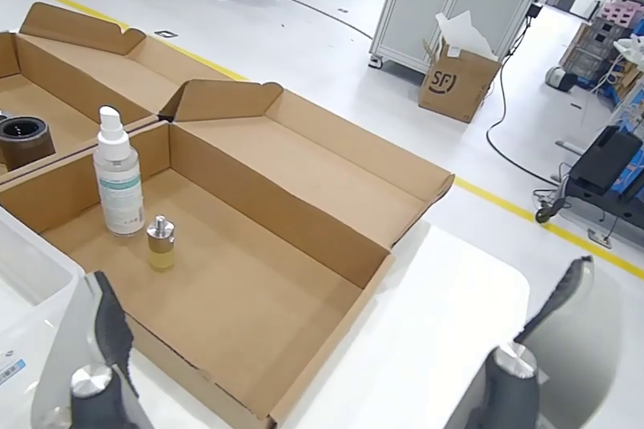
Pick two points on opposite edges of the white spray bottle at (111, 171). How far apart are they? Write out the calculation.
Physical span ≈ 3.9 cm
Edge pixels: (96, 174), (139, 167)
Span in pixels = sqrt((139 - 96)^2 + (174 - 167)^2) = 44 px
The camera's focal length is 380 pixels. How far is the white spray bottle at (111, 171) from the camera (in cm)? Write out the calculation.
Depth = focal length * physical span / span in pixels = 380 * 3.9 / 44 = 33.7 cm
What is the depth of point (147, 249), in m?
0.411
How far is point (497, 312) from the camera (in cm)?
45.6
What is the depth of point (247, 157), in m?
0.462
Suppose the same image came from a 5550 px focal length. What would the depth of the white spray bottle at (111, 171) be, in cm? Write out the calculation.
Depth = focal length * physical span / span in pixels = 5550 * 3.9 / 44 = 491.9 cm
